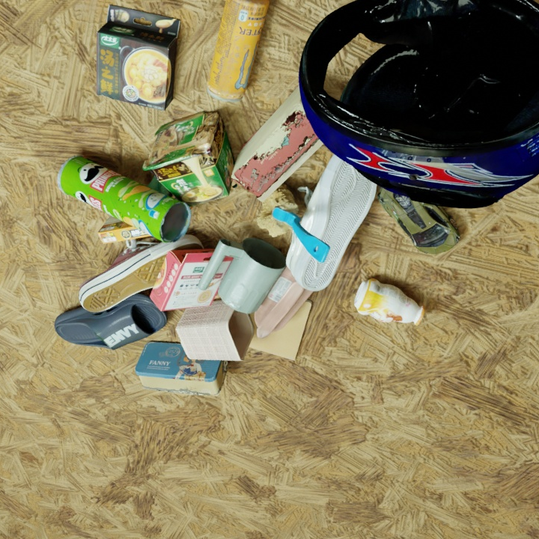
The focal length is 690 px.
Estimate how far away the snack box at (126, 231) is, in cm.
117.0
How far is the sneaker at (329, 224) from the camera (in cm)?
106.8
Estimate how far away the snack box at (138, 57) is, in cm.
102.3
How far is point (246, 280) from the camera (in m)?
1.113
